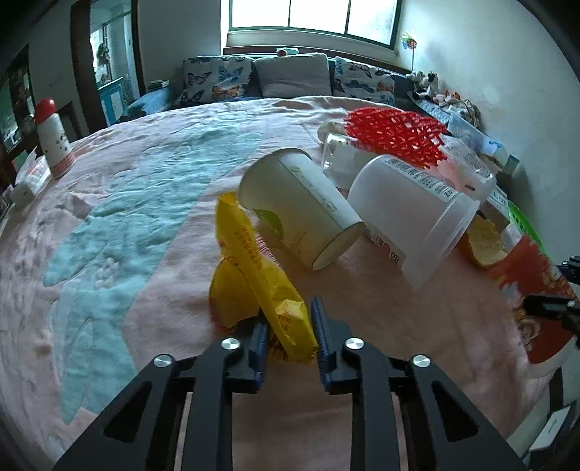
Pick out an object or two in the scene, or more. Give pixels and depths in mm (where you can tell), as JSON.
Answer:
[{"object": "yellow snack wrapper", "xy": [254, 268], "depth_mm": 99}, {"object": "pink blanket", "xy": [127, 217], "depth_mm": 209}, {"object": "red cap", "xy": [45, 110]}, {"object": "clear plastic tub", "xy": [413, 214]}, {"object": "white paper cup", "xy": [301, 207], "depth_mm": 146}]

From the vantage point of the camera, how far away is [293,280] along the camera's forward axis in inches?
6.67

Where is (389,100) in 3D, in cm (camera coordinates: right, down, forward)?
(89.4, -130.2, 153.2)

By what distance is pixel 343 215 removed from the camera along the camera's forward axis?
5.58 inches

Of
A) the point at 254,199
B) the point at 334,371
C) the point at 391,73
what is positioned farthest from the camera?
the point at 391,73

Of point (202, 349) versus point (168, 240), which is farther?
point (168, 240)

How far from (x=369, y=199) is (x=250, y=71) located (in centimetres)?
184.0

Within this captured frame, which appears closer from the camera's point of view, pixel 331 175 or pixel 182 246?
pixel 182 246

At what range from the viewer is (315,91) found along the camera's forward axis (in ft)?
4.872

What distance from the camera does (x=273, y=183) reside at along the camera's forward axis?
0.509 feet

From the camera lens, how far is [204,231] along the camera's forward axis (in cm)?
19.9

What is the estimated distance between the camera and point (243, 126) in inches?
13.40

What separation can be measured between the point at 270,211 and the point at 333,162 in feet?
0.352

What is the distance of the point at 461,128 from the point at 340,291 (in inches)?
72.66

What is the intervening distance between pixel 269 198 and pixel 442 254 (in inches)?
4.86

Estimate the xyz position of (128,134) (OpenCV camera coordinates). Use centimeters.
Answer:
(-35.0, -24.4, 34.6)

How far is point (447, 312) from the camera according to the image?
15.5 centimetres

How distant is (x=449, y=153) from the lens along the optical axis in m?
0.209
